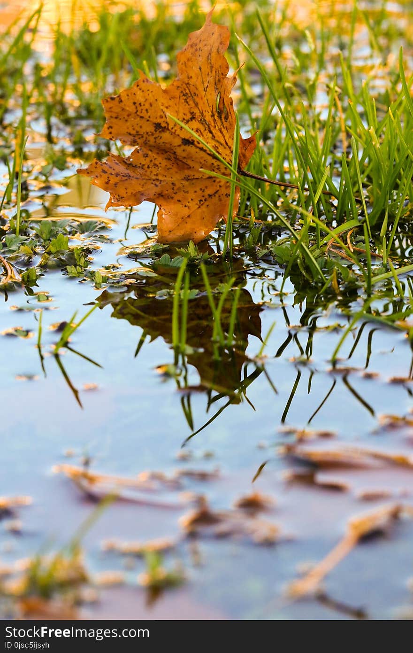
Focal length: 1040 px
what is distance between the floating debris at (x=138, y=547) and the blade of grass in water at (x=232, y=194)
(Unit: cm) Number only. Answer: 21.0
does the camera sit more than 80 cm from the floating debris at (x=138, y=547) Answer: no
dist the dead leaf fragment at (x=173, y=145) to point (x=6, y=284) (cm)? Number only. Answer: 10.8
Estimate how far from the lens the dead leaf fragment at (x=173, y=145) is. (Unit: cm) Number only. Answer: 51.9
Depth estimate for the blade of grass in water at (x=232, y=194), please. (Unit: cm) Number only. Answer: 50.3
